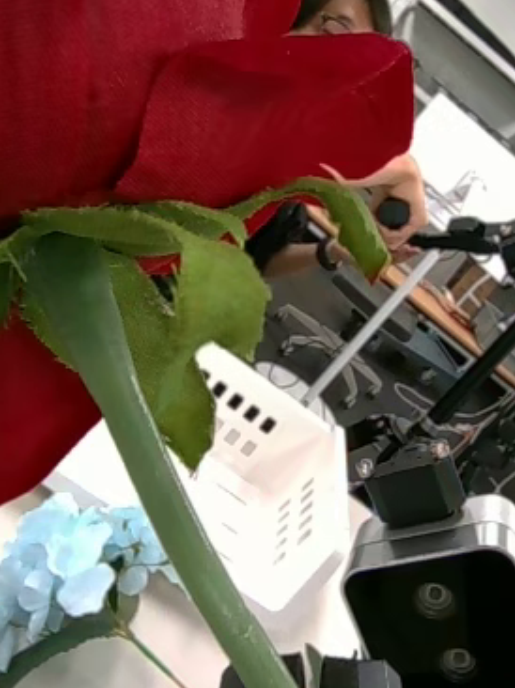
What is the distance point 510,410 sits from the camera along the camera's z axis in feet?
3.505

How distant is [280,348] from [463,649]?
3587 mm

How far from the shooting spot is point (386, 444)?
1.261 m

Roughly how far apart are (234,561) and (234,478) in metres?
0.136

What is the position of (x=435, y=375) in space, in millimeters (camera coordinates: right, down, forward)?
(1153, 199, 4729)

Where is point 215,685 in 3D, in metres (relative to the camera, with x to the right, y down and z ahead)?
(-0.035, 0.287, 0.635)

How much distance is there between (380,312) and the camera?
8.887 ft

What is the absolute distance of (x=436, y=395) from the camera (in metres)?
4.602

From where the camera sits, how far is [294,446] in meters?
0.917

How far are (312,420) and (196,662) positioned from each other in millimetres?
341

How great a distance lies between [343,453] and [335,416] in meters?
2.659

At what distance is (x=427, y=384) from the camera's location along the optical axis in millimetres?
4641

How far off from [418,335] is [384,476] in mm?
4599

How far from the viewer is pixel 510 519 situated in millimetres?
167

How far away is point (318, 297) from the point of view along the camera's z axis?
4.477 metres

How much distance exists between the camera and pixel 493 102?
5340mm

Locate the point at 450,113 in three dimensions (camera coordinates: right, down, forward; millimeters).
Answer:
(745, -894, 2772)
